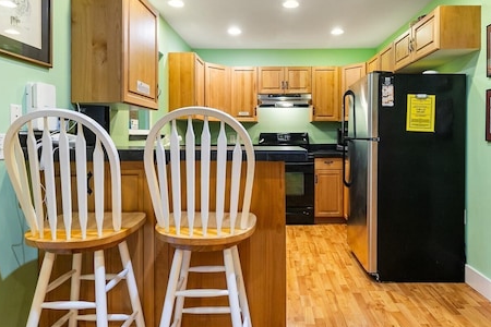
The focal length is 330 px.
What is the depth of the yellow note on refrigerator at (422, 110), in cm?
253.5
